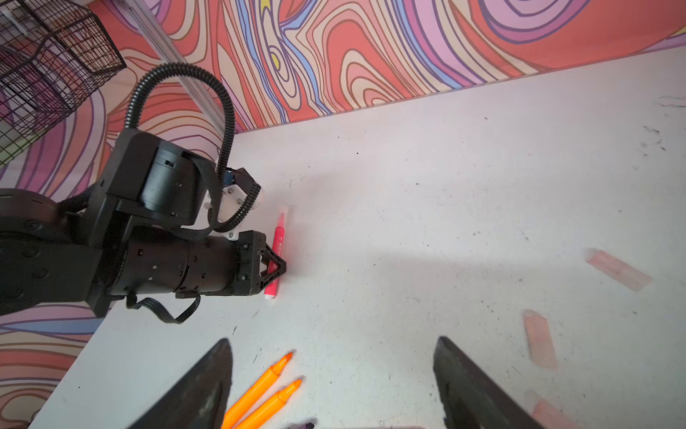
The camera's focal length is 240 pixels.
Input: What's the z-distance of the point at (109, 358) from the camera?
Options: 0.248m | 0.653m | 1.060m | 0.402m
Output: 0.402m
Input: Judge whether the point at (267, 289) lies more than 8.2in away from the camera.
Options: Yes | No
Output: Yes
